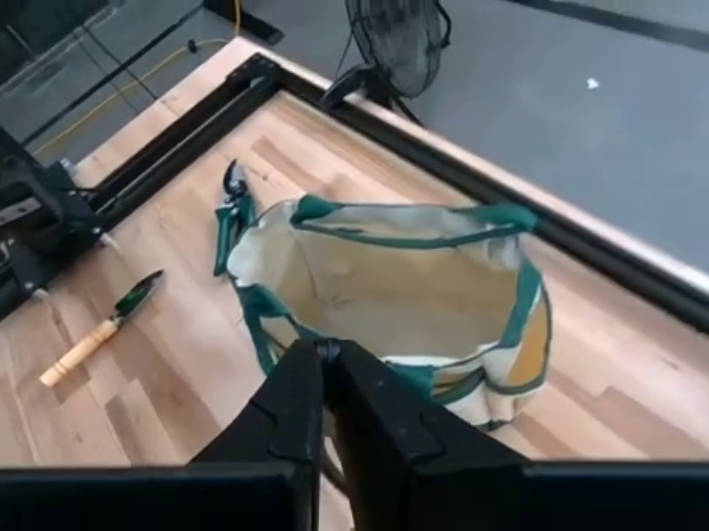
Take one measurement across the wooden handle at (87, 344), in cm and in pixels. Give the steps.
Physical size ≈ 9.6 cm
Endpoints: (44, 383), (114, 322)
Size in the image = √((114 - 44)² + (383 - 322)²) = 93 px
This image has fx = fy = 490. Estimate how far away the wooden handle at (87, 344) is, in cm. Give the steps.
Distance from the camera = focal length × physical size / size in the image = 490 × 9.6 / 93 = 50.6 cm
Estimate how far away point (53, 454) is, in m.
0.49
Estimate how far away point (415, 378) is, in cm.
25.3
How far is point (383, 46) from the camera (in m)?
1.53
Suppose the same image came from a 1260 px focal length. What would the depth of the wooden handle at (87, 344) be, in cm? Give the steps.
Distance from the camera = focal length × physical size / size in the image = 1260 × 9.6 / 93 = 130.1 cm
